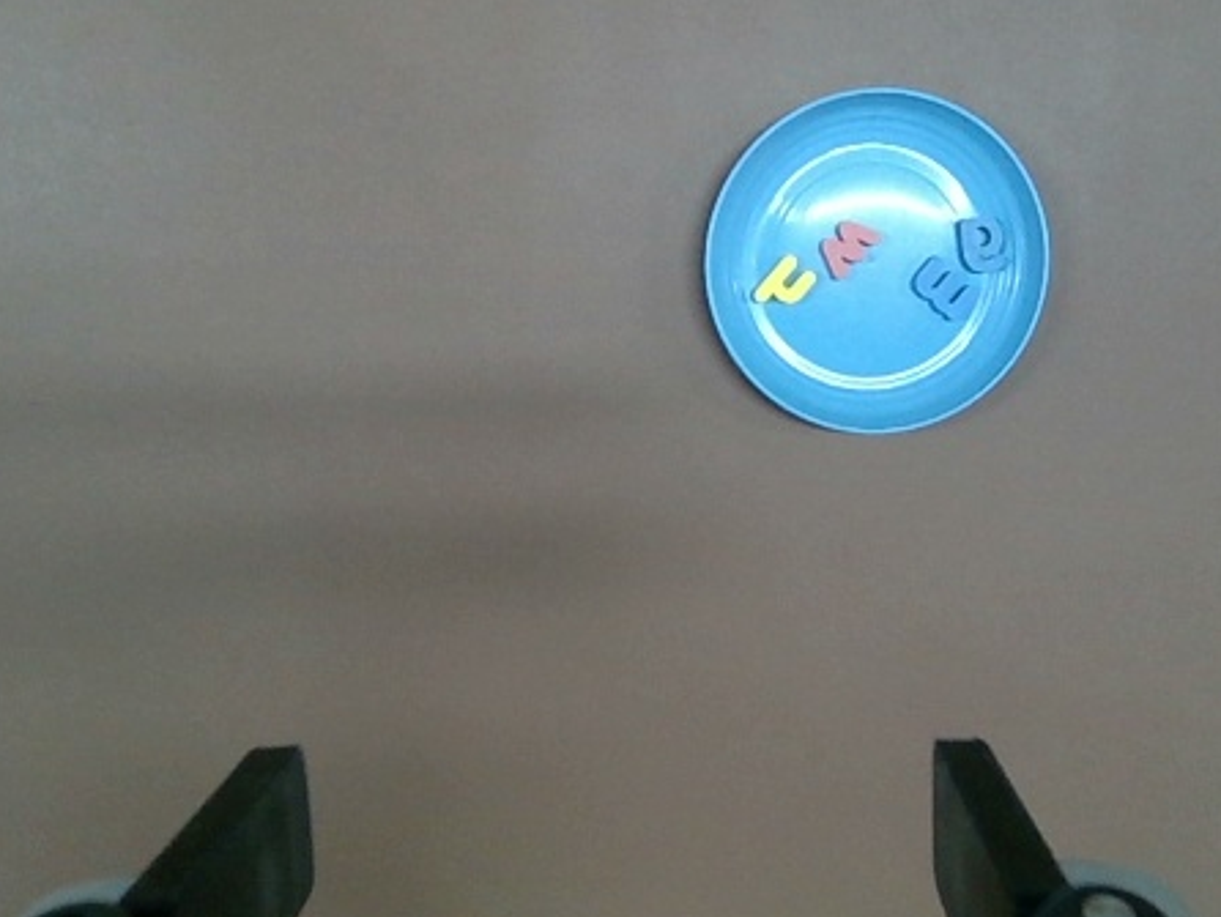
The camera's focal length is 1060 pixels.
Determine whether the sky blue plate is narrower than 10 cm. no
